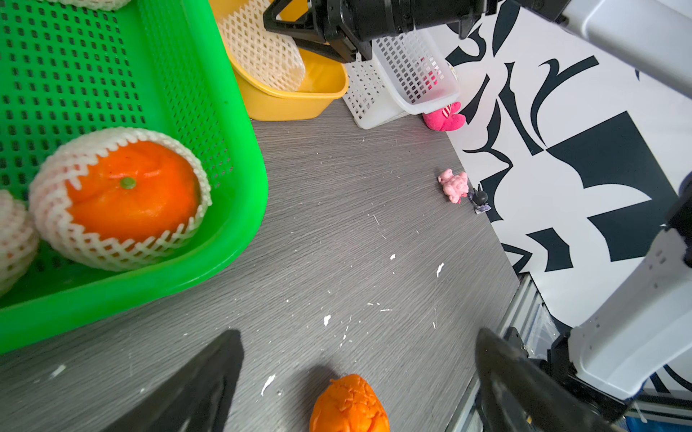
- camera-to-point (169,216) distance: 0.149 metres
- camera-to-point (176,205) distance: 0.154 metres
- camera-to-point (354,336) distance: 0.278 metres
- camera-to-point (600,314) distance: 0.286 metres
